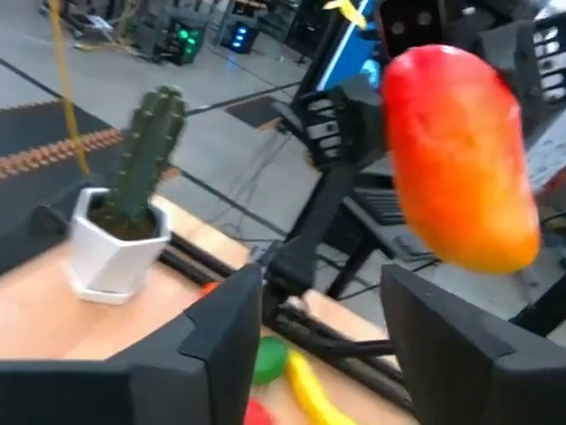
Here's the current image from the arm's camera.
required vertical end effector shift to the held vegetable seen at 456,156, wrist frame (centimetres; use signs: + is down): -2.2
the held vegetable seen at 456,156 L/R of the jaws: right
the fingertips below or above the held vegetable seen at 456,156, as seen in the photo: below
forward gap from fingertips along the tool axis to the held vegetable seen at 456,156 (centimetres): 7.6
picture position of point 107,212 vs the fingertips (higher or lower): higher
